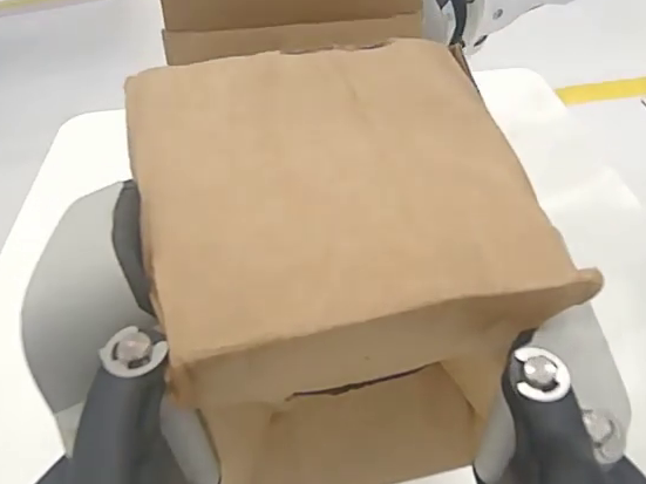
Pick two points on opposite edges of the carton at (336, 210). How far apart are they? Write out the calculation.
Physical span ~ 7.0 cm
Edge pixels: (144, 254), (521, 168)
Apparent span = sqrt((521 - 144)**2 + (254 - 168)**2) = 387 px
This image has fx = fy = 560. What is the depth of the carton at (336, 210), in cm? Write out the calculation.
Distance = focal length * physical span / apparent span = 560 * 7.0 / 387 = 10.1 cm
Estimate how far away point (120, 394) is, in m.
0.081
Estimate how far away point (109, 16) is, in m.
2.539
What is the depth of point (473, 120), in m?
0.114
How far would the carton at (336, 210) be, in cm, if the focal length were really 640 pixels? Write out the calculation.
Distance = focal length * physical span / apparent span = 640 * 7.0 / 387 = 11.6 cm
